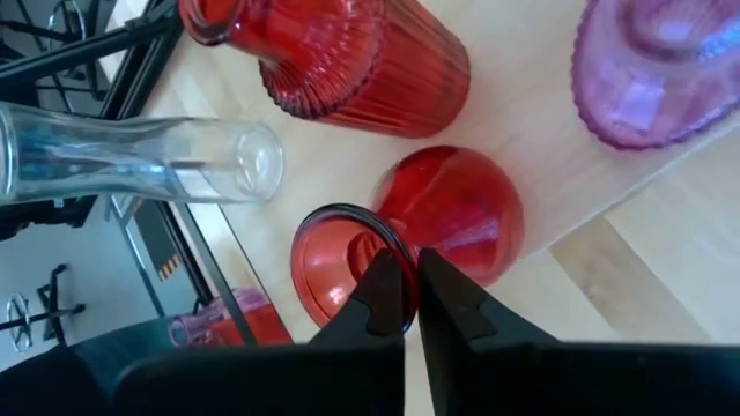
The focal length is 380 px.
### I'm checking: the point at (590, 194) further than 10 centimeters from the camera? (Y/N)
Y

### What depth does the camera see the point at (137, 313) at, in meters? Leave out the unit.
2.408

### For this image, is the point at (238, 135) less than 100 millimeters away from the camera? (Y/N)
N

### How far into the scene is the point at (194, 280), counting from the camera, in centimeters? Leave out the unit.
57.9

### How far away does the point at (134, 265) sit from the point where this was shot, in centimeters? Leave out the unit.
239.1

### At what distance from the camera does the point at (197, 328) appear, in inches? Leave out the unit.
16.0

